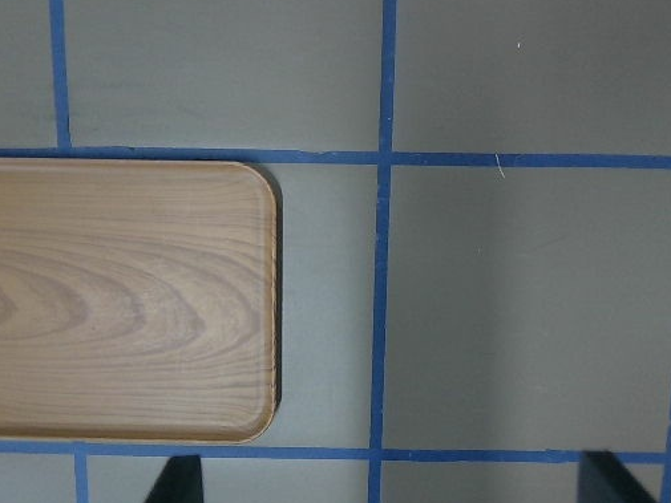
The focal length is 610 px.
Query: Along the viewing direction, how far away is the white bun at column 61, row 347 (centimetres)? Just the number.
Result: white bun not found
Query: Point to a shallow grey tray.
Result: no shallow grey tray in this image
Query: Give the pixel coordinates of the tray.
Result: column 83, row 299
